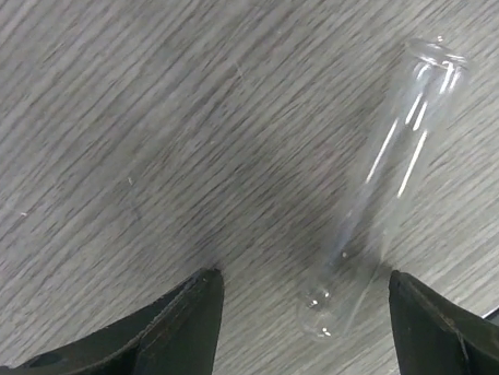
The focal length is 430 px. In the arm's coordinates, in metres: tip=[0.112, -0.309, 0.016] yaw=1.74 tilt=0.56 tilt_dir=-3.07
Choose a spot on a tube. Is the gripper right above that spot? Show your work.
Tube: pixel (428, 80)
Where the gripper would land: (304, 276)
Gap right in the image ~ 0.039 m
Gap up in the image ~ 0.066 m
Image right, in the arm's axes = (cos(yaw), sin(yaw)) = (cos(1.74), sin(1.74)) = (-0.168, 0.986)
Image up, in the arm's axes = (-sin(yaw), cos(yaw)) = (-0.986, -0.168)
Move = gap right * image right + gap up * image up = 0.039 * (-0.168, 0.986) + 0.066 * (-0.986, -0.168) = (-0.072, 0.027) m
Target = tip + move = (0.112, -0.309) + (-0.072, 0.027) = (0.040, -0.282) m
Distance to move = sqrt((-0.072)**2 + 0.027**2) = 0.077 m
Lined up (within 0.02 m)? 0.077 >= 0.02, so no
